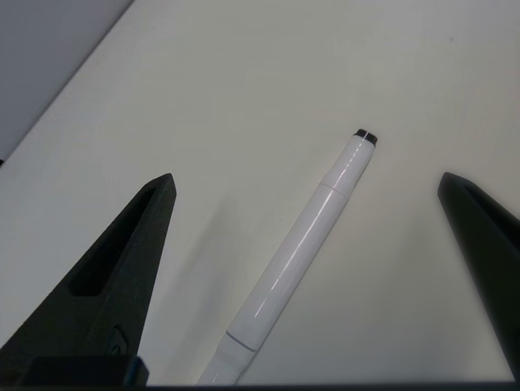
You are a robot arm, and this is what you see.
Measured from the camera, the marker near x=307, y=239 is 7.0 in away.
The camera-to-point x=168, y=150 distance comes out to 8.0 in.
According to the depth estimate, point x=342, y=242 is 6.9 in from the camera.
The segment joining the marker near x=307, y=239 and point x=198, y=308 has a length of 2.5 in.
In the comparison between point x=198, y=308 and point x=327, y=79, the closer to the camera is point x=198, y=308.
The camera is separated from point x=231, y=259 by 7.1 in.
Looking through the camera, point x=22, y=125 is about 8.3 in away.
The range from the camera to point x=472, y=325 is 6.2 in.
